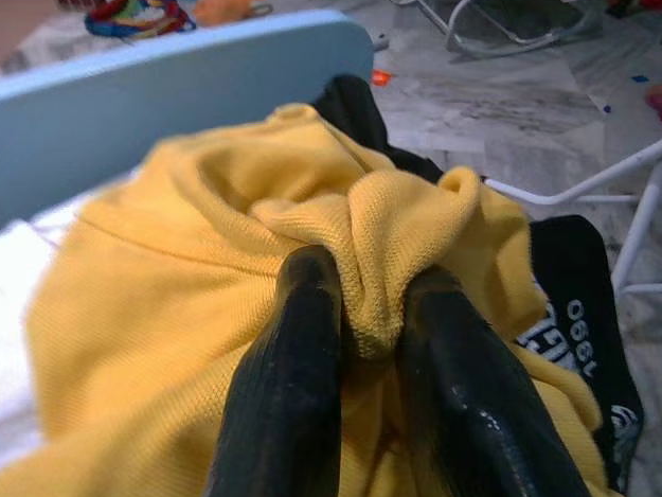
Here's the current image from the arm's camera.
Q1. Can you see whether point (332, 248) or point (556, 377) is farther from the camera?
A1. point (556, 377)

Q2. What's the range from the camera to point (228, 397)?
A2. 0.063 m

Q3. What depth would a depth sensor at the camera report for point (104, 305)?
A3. 0.129 m

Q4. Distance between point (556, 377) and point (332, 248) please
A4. 0.093 m

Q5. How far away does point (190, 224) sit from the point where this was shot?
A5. 0.130 m

